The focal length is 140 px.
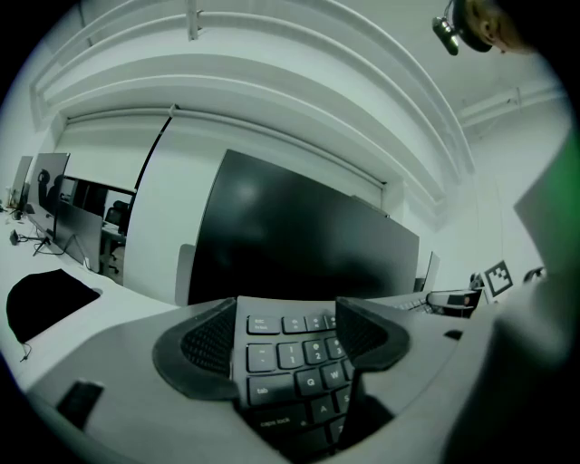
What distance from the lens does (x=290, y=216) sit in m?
0.183

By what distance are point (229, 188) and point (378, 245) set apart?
0.284 meters

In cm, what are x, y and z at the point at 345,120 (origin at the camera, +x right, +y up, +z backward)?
(39.4, 77.8, -76.3)

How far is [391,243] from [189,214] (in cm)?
87.1

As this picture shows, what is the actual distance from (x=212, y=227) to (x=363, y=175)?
1206 millimetres

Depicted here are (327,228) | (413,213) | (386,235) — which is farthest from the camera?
(413,213)

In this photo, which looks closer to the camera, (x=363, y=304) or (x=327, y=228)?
(x=363, y=304)

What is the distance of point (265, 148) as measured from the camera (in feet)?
2.594

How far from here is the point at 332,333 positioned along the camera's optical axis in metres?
0.089

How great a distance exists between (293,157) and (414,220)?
1.150 metres

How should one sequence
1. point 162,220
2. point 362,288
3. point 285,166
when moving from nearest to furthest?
point 362,288
point 162,220
point 285,166

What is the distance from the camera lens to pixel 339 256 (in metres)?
0.211

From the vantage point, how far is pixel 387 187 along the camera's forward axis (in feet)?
3.501

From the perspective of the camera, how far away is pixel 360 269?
22.8 centimetres

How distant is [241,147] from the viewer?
2.440ft

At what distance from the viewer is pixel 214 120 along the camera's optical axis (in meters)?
0.681

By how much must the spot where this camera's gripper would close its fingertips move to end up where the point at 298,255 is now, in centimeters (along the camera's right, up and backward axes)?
(0.5, 2.1, -7.5)

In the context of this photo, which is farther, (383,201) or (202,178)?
(383,201)

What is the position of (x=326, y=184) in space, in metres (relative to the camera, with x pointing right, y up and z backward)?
(0.263, 0.330, -0.919)

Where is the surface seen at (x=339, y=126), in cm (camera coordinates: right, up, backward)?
(31.6, 66.3, -71.4)

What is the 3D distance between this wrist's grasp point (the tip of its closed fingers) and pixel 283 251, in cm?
7.4

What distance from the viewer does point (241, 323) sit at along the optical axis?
79 millimetres

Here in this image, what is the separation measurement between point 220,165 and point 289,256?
0.148 meters

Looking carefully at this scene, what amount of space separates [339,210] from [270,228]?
0.118m

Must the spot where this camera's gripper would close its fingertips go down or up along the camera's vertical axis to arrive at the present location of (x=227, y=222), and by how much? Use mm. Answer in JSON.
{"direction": "up", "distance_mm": 64}

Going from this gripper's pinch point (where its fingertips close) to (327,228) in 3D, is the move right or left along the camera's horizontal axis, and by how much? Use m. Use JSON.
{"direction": "right", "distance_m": 0.050}
